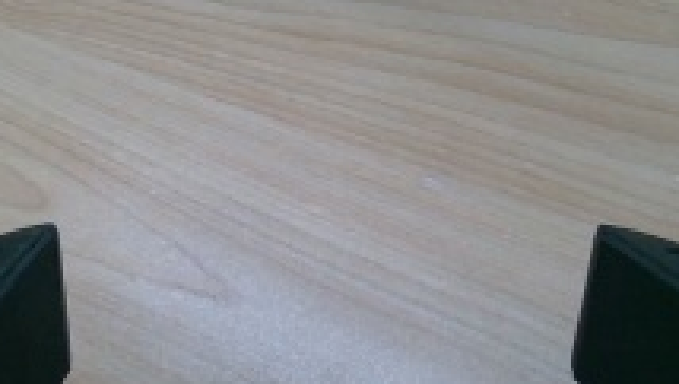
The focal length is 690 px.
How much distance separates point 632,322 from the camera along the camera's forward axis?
0.091 meters

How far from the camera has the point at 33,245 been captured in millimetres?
86

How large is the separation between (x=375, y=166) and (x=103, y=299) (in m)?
0.068

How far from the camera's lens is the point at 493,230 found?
151 mm

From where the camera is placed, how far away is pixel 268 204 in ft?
0.498

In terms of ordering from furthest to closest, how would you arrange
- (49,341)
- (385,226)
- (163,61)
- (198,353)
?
(163,61), (385,226), (198,353), (49,341)

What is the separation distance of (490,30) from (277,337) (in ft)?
0.364

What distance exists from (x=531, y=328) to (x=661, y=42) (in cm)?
10.1

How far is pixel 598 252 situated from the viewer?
3.85 inches

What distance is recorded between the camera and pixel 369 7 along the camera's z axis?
202 millimetres

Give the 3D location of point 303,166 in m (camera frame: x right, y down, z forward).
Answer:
(-0.009, -0.006, 0.160)

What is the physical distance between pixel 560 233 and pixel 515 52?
60 mm

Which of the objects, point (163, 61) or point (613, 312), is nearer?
point (613, 312)

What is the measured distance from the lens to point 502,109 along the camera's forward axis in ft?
0.576

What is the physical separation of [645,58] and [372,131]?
77 mm

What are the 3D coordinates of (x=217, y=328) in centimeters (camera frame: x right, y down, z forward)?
(-2.4, 2.7, 13.1)

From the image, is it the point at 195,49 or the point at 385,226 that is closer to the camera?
the point at 385,226

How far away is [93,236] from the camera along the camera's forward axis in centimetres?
14.4

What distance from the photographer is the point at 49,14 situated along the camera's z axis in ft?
0.638

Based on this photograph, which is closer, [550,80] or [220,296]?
[220,296]

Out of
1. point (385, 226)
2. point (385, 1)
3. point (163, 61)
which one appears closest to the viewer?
point (385, 226)

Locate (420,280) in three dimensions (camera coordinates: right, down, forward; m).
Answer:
(0.016, 0.018, 0.141)
